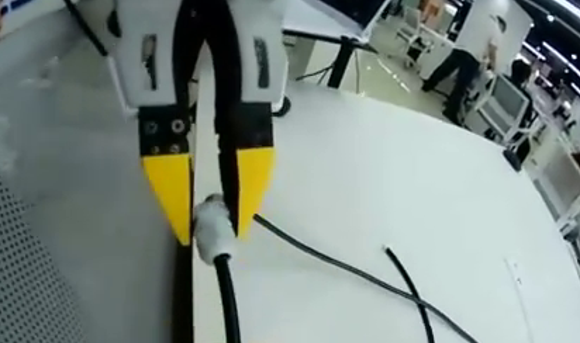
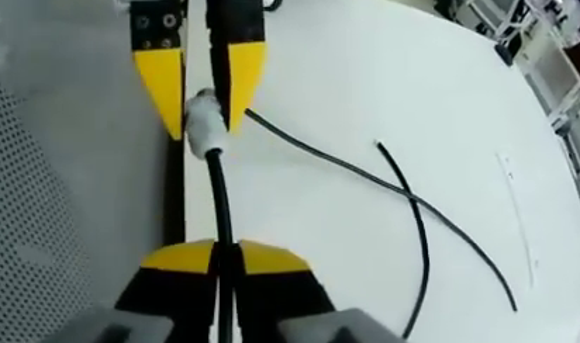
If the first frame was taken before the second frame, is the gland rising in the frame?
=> Yes
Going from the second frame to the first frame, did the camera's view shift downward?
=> No
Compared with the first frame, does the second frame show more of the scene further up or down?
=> Down
